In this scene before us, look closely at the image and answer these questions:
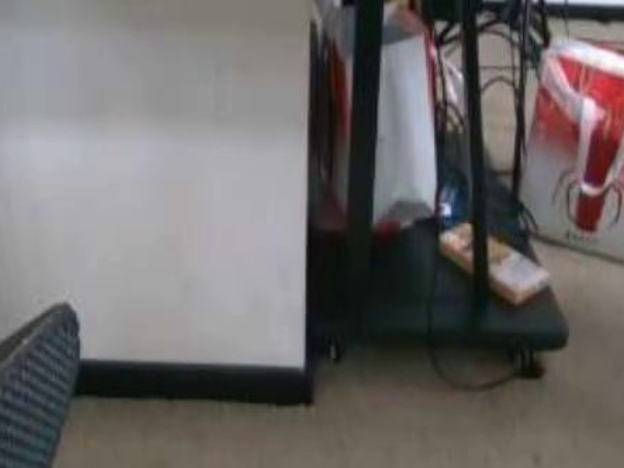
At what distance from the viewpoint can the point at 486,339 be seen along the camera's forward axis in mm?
1050

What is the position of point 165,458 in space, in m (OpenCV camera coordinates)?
(-0.199, 0.233, 0.932)

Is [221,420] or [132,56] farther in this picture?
[221,420]

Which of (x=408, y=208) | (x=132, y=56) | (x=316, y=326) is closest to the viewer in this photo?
(x=132, y=56)

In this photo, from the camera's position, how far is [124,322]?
0.98 metres

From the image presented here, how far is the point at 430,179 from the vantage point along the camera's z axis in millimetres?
1154

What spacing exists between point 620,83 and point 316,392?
0.73 m

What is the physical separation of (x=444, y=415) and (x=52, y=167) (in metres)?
0.61

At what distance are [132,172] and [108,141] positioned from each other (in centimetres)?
4.2

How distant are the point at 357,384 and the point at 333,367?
1.87 inches

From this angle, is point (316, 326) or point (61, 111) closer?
point (61, 111)

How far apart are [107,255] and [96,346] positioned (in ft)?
0.39

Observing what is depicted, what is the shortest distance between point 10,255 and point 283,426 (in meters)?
0.42

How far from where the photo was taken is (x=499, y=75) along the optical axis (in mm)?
2266

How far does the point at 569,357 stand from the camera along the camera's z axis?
113.1 cm

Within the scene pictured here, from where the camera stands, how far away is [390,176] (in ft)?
3.67

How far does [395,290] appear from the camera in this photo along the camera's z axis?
1.11 meters

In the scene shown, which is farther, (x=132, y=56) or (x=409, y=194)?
(x=409, y=194)

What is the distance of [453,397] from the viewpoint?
1047 millimetres

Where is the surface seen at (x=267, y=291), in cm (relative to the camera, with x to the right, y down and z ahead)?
(-5.9, 6.2, 95.9)

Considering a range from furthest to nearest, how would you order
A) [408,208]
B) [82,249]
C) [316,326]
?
[408,208] → [316,326] → [82,249]

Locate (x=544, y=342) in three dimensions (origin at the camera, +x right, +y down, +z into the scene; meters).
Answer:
(0.359, 0.126, 1.049)

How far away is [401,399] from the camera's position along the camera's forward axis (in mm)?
1037
